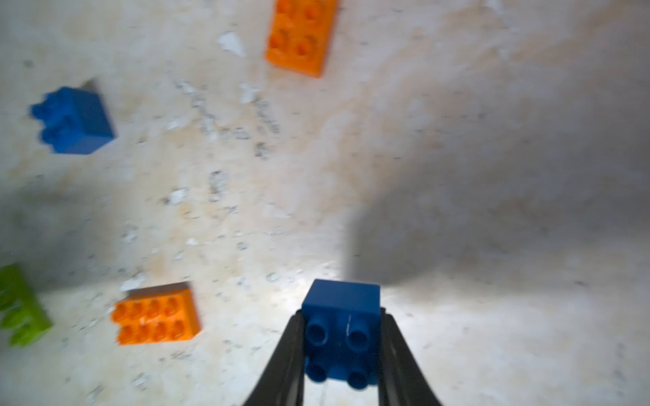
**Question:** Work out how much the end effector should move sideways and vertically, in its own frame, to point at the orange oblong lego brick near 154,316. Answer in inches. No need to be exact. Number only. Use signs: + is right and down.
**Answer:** (-5, 2)

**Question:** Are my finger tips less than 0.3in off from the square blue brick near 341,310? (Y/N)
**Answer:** N.

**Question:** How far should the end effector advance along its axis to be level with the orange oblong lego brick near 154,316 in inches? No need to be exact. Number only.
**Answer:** 2

